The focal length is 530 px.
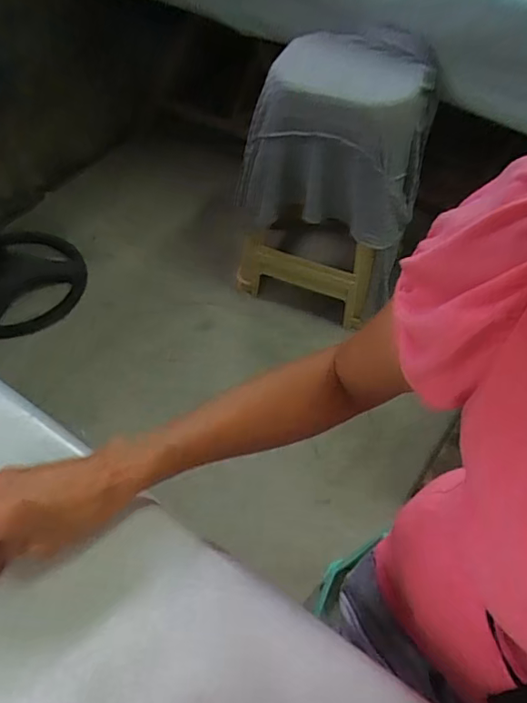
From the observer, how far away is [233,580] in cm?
39.0

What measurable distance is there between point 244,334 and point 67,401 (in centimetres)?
55.0

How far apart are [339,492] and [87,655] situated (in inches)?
40.01

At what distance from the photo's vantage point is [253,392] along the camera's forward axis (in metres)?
0.43

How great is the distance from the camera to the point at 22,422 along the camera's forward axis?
1.530 ft

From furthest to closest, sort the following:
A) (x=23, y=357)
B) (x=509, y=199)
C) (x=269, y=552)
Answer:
(x=23, y=357)
(x=269, y=552)
(x=509, y=199)

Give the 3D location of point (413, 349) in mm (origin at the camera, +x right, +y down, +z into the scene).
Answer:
(76, -1, 271)

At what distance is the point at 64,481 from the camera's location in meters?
0.37

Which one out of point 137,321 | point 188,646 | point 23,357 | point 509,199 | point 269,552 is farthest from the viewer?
point 137,321

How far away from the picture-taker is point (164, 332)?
5.213ft

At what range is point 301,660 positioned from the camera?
360 mm

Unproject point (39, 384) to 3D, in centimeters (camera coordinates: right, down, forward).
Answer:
(-60.6, 9.0, 144.4)

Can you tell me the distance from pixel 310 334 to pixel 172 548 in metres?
1.37

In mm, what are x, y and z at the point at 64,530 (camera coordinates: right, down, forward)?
(-133, 121, 359)

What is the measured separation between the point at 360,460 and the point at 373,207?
2.098ft

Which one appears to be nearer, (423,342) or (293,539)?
(423,342)

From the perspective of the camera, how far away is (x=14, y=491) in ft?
1.16

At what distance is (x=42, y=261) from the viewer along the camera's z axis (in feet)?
5.69

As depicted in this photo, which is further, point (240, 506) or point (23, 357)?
point (23, 357)

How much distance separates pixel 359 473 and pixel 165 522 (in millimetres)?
984

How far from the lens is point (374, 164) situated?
1223 mm

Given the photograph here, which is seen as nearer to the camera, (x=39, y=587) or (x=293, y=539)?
(x=39, y=587)

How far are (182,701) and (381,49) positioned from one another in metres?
1.41
